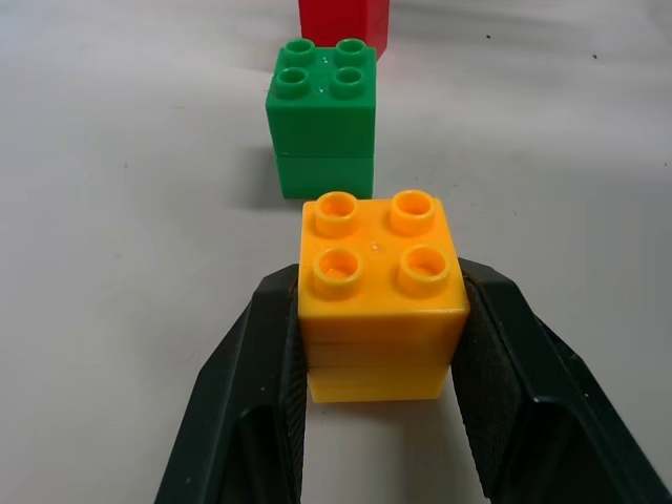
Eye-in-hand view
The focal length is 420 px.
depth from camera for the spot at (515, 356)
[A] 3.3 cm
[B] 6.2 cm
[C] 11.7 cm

B

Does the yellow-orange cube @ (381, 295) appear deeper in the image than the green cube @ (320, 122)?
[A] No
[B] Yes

A

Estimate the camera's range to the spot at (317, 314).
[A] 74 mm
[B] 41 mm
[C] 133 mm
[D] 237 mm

A

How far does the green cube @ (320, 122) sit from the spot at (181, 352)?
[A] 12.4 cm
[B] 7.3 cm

B

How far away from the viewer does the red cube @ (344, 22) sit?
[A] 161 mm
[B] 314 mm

A

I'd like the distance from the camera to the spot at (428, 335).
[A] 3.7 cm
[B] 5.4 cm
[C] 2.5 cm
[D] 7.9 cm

D

